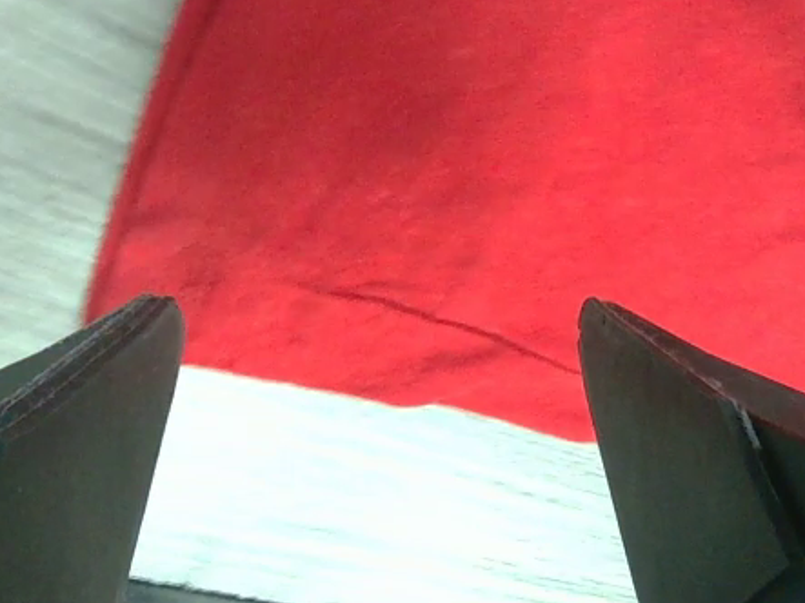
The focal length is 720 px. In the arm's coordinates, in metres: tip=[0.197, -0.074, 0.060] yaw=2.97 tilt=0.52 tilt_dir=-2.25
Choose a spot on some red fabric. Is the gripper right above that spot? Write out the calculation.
Red fabric: pixel (629, 46)
Where the gripper would land: (330, 223)
Offset right in the image ~ 0.083 m
Offset up in the image ~ 0.044 m
Image right, in the arm's axes = (cos(yaw), sin(yaw)) = (cos(2.97), sin(2.97)) = (-0.985, 0.171)
Image up, in the arm's axes = (-sin(yaw), cos(yaw)) = (-0.171, -0.985)
Move = offset right * image right + offset up * image up = 0.083 * (-0.985, 0.171) + 0.044 * (-0.171, -0.985) = (-0.089, -0.029) m
Target = tip + move = (0.197, -0.074) + (-0.089, -0.029) = (0.108, -0.103) m
Length of the move = sqrt((-0.089)**2 + (-0.029)**2) = 0.094 m
Lined up (within 0.02 m)? 0.094 >= 0.02, so no
